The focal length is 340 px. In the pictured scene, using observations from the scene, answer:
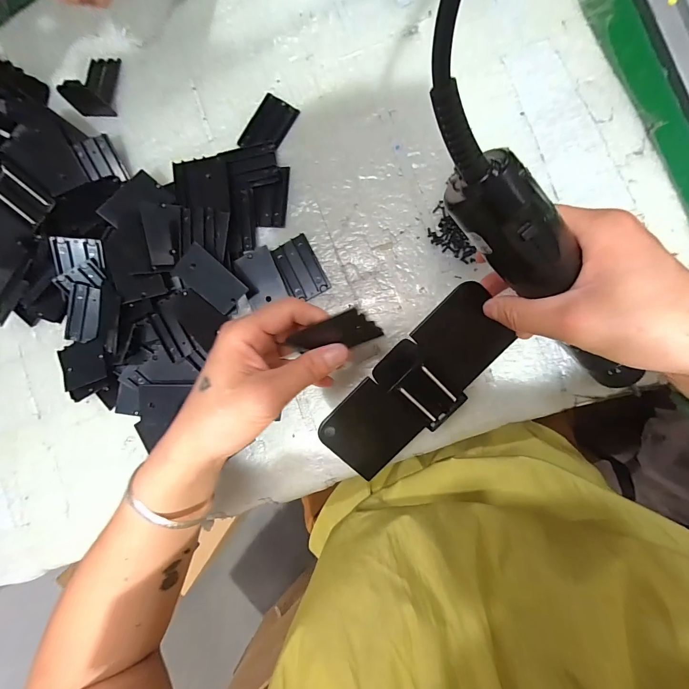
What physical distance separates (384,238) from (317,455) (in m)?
0.198

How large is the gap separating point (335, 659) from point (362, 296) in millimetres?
236

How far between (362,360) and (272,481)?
0.137 metres

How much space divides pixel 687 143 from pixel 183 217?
16.11 inches

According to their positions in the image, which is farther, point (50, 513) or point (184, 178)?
point (50, 513)

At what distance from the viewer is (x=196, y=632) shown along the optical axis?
3.515 ft

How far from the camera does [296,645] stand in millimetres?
188

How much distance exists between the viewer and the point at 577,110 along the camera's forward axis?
0.268m

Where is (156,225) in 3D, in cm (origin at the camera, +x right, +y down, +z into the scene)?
(-16.1, -10.2, 28.9)

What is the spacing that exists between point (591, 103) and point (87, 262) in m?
0.437

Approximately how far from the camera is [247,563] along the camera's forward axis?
1.156 metres

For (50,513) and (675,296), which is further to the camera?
(50,513)

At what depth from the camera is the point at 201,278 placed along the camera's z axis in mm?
287

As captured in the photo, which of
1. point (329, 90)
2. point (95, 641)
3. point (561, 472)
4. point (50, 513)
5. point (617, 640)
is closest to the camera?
point (617, 640)

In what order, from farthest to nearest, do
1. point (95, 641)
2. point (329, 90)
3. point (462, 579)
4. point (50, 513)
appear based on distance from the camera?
1. point (50, 513)
2. point (329, 90)
3. point (95, 641)
4. point (462, 579)

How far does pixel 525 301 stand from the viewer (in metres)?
0.196

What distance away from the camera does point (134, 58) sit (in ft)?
1.099

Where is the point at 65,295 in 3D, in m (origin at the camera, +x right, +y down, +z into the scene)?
(-0.243, -0.043, 0.295)

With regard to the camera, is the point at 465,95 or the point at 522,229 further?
the point at 465,95

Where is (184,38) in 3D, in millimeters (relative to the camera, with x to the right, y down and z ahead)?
(-153, -292, 323)

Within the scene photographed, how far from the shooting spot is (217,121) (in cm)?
31.8

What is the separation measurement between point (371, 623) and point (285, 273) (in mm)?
252

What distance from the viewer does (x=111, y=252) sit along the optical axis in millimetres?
294
